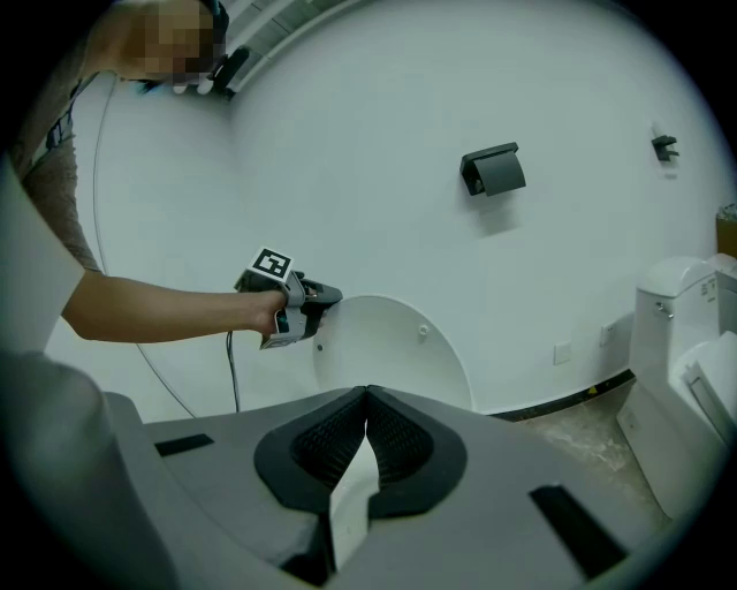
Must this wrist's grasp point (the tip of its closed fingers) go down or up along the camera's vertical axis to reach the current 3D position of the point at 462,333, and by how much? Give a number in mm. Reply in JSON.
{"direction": "down", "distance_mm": 84}

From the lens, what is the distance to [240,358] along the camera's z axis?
67.6 centimetres

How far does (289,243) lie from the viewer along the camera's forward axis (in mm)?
805

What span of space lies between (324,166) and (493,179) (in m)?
0.644

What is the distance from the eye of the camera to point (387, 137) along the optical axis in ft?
1.671

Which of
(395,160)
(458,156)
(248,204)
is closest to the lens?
(458,156)

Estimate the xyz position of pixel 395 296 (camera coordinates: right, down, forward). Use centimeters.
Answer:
(10.9, -0.5, 67.6)

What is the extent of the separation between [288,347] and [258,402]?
340mm

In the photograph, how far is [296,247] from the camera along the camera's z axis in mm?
795

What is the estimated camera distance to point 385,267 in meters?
0.660

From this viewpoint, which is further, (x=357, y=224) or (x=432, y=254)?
(x=357, y=224)

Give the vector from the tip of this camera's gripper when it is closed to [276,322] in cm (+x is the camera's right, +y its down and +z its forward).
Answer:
(-13.7, -1.5, 14.9)

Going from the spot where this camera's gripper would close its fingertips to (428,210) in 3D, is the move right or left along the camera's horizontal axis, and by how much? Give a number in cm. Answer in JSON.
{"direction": "right", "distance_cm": 21.7}

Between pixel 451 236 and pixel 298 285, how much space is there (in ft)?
1.687

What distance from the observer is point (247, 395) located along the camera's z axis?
64.6 centimetres

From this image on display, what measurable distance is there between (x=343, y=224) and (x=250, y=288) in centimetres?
50.6

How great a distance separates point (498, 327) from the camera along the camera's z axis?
549mm

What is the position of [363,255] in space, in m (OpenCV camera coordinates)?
(-0.019, -0.171, 0.679)

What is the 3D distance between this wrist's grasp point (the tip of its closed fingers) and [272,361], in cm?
91.6

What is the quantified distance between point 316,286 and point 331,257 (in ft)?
1.477

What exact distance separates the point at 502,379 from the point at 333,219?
98.6cm

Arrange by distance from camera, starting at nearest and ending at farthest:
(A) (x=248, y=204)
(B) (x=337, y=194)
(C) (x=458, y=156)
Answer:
(C) (x=458, y=156) < (B) (x=337, y=194) < (A) (x=248, y=204)

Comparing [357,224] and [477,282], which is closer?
[477,282]

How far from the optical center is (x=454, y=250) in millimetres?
548

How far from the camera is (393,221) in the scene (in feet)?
1.964

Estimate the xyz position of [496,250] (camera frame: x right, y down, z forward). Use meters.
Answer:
(0.431, -0.159, 0.491)

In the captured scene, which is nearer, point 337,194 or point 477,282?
point 477,282
